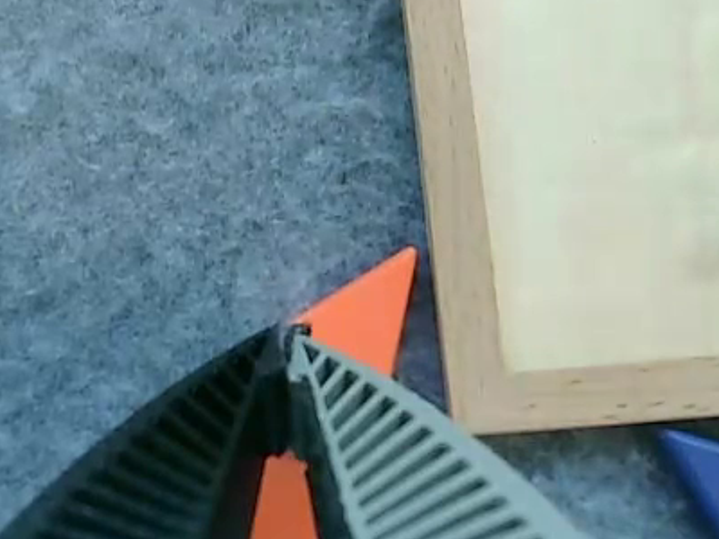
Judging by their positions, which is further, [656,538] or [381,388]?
[656,538]

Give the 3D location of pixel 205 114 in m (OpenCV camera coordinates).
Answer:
(-0.028, -0.029, 0.148)

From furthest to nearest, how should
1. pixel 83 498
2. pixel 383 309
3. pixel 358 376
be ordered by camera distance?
pixel 383 309
pixel 358 376
pixel 83 498

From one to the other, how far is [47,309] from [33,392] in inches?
0.57

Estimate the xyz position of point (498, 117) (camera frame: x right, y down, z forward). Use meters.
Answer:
(0.025, -0.027, 0.145)

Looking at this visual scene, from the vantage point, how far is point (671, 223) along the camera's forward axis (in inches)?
5.61

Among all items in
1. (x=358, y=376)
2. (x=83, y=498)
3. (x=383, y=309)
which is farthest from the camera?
(x=383, y=309)

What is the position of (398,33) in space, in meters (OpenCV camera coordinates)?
(0.007, -0.044, 0.150)

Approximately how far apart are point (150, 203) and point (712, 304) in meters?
0.099

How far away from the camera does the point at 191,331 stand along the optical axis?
143mm

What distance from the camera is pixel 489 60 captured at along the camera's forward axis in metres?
0.147

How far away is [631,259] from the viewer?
142 mm

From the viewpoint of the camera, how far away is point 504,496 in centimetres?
8.8

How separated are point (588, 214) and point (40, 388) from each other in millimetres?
101

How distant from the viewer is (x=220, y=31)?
5.92 inches

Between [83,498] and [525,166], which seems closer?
[83,498]

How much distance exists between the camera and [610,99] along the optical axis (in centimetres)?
14.6

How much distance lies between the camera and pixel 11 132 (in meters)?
0.148

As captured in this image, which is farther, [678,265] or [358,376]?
[678,265]

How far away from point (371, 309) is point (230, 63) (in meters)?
0.054

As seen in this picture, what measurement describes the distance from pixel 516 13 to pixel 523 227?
1.57 inches

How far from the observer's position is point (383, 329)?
0.442 ft
